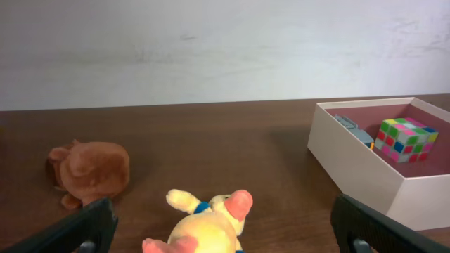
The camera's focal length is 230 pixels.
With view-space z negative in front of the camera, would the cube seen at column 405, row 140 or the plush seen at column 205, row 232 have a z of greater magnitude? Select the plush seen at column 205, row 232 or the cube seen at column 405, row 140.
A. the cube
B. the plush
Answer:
A
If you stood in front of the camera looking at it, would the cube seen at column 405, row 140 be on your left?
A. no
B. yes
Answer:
B
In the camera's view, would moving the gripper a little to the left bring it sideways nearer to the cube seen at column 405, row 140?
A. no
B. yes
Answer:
A
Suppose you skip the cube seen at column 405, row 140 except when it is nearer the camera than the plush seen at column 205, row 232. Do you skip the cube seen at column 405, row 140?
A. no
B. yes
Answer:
B
